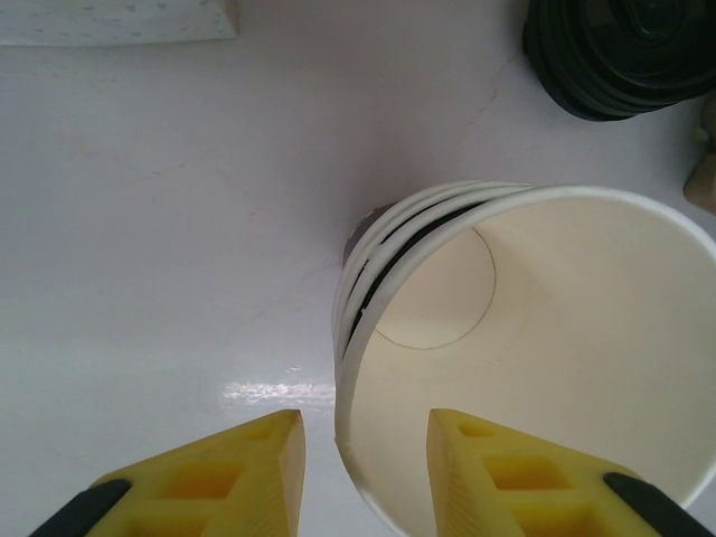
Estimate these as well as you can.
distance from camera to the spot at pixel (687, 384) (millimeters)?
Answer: Maybe 104 millimeters.
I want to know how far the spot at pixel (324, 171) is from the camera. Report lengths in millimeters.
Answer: Estimated at 233 millimeters.
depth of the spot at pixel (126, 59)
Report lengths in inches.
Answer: Its depth is about 8.3 inches.
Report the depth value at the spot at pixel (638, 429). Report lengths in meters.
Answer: Estimated at 0.113 meters.
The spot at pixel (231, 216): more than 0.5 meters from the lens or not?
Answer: no
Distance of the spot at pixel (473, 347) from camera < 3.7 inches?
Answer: no
